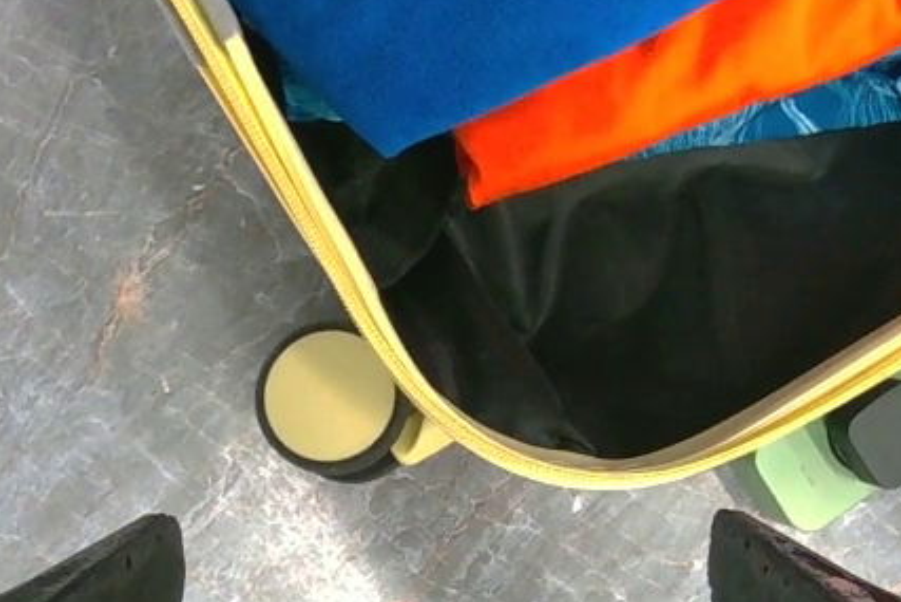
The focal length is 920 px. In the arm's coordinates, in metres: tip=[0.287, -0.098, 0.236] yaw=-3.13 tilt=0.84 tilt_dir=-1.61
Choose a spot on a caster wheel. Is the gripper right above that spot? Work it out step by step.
Caster wheel: at (336, 410)
Where the gripper would land: (417, 441)
Offset right in the image: about -0.028 m
Offset up in the image: about 0.011 m
Image right, in the arm's axes = (cos(yaw), sin(yaw)) = (cos(-3.13), sin(-3.13)) = (-1.000, -0.012)
Image up, in the arm's axes = (-sin(yaw), cos(yaw)) = (0.012, -1.000)
Move = offset right * image right + offset up * image up = -0.028 * (-1.000, -0.012) + 0.011 * (0.012, -1.000) = (0.028, -0.011) m
New position = tip + move = (0.287, -0.098) + (0.028, -0.011) = (0.315, -0.109) m
Length of the move = sqrt(0.028^2 + (-0.011)^2) = 0.030 m
Lined up (within 0.02 m)? 0.030 >= 0.02, so no
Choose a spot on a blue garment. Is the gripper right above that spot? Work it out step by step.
Blue garment: at (429, 7)
Where the gripper would land: (417, 441)
Offset right in the image: about 0.004 m
Offset up in the image: about 0.138 m
Image right, in the arm's axes = (cos(yaw), sin(yaw)) = (cos(-3.13), sin(-3.13)) = (-1.000, -0.012)
Image up, in the arm's axes = (-sin(yaw), cos(yaw)) = (0.012, -1.000)
Move = offset right * image right + offset up * image up = 0.004 * (-1.000, -0.012) + 0.138 * (0.012, -1.000) = (-0.002, -0.138) m
New position = tip + move = (0.287, -0.098) + (-0.002, -0.138) = (0.285, -0.236) m
Length of the move = sqrt((-0.002)^2 + (-0.138)^2) = 0.138 m
Lined up (within 0.02 m)? 0.138 >= 0.02, so no
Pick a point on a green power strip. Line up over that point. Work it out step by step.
Green power strip: at (802, 488)
Where the gripper would land: (417, 441)
Offset right in the image: about 0.154 m
Offset up in the image: about -0.023 m
Image right, in the arm's axes = (cos(yaw), sin(yaw)) = (cos(-3.13), sin(-3.13)) = (-1.000, -0.012)
Image up, in the arm's axes = (-sin(yaw), cos(yaw)) = (0.012, -1.000)
Move = offset right * image right + offset up * image up = 0.154 * (-1.000, -0.012) + (-0.023) * (0.012, -1.000) = (-0.154, 0.021) m
New position = tip + move = (0.287, -0.098) + (-0.154, 0.021) = (0.133, -0.077) m
Length of the move = sqrt((-0.154)^2 + 0.021^2) = 0.155 m
Lined up already (within 0.02 m)? 0.155 >= 0.02, so no
